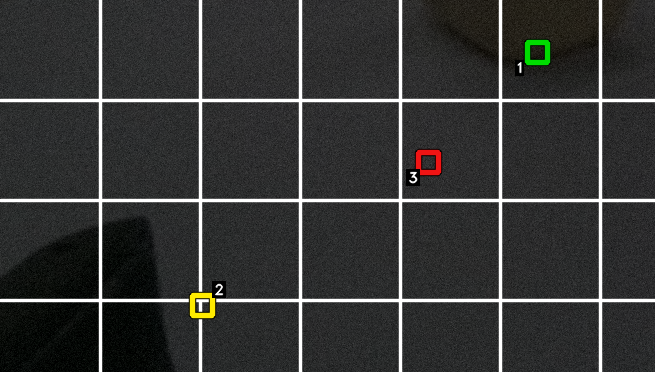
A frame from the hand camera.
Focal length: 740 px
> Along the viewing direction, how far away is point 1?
327 mm.
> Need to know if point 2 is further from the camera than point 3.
No.
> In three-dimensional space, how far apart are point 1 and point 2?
194 mm.
